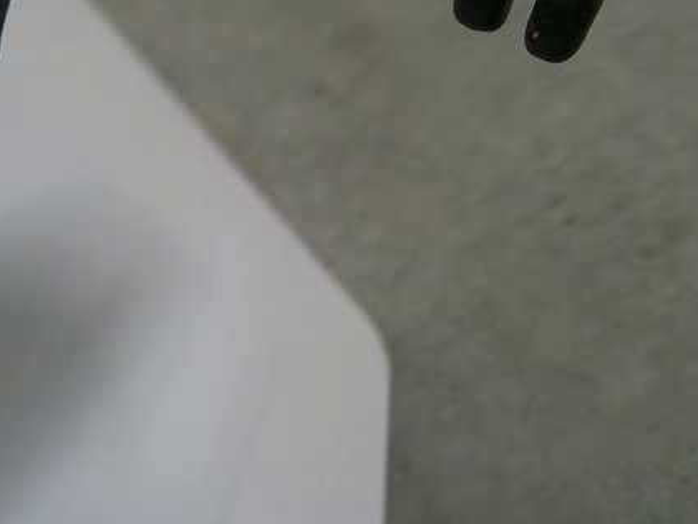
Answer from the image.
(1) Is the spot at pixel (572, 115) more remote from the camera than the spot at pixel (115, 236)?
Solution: yes
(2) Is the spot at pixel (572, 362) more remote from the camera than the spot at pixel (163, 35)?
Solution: yes
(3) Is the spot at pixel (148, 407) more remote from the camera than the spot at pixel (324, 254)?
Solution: no
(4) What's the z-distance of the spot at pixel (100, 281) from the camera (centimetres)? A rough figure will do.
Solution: 34 cm
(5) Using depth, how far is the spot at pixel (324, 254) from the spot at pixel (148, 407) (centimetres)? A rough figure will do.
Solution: 33 cm
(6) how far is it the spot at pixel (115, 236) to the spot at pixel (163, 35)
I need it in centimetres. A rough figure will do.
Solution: 26 cm
